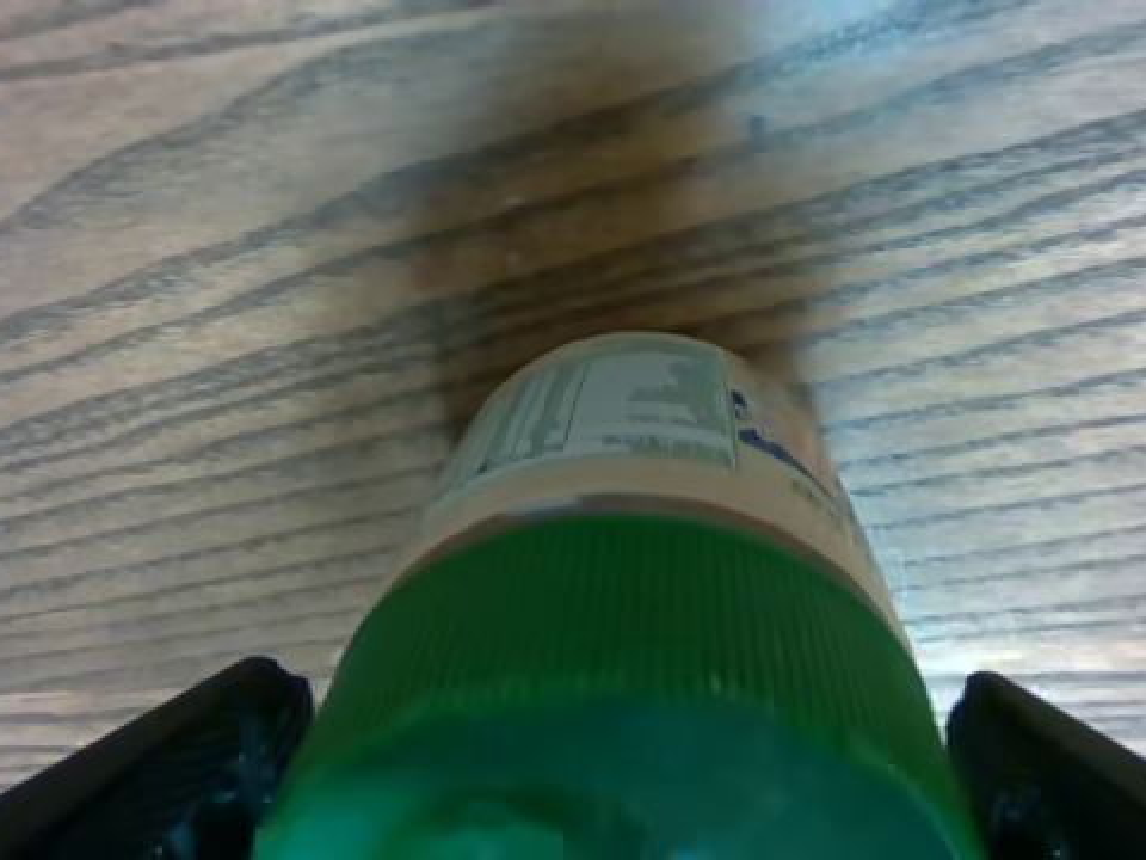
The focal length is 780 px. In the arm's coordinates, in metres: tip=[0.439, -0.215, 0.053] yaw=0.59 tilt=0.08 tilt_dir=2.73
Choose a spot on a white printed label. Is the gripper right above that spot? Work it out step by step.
White printed label: pixel (617, 414)
Spot straight below the gripper: (631, 503)
Gap right in the picture ≈ -0.002 m
Gap up in the picture ≈ 0.034 m
Picture right, in the arm's axes = (cos(yaw), sin(yaw)) = (cos(0.59), sin(0.59)) = (0.831, 0.556)
Picture up, in the arm's axes = (-sin(yaw), cos(yaw)) = (-0.556, 0.831)
Move = gap right × picture right + gap up × picture up = -0.002 × (0.831, 0.556) + 0.034 × (-0.556, 0.831) = (-0.021, 0.027) m
Target = tip + move = (0.439, -0.215) + (-0.021, 0.027) = (0.418, -0.188) m
Length of the move = √((-0.021)² + 0.027²) = 0.034 m
Lined up (within 0.02 m)? 0.034 ≥ 0.02, so no
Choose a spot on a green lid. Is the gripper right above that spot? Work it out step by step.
Green lid: pixel (621, 646)
Spot straight below the gripper: (631, 503)
Gap right in the picture ≈ 0.001 m
Gap up in the picture ≈ 0.029 m (measured in the arm's xy plane; from this camera angle, the point appears below the landing spot)
Picture right, in the arm's axes = (cos(yaw), sin(yaw)) = (cos(0.59), sin(0.59)) = (0.831, 0.556)
Picture up, in the arm's axes = (-sin(yaw), cos(yaw)) = (-0.556, 0.831)
Move = gap right × picture right + gap up × picture up = 0.001 × (0.831, 0.556) + 0.029 × (-0.556, 0.831) = (-0.015, 0.025) m
Target = tip + move = (0.439, -0.215) + (-0.015, 0.025) = (0.424, -0.190) m
Length of the move = √((-0.015)² + 0.025²) = 0.029 m
Lined up (within 0.02 m)? 0.029 ≥ 0.02, so no
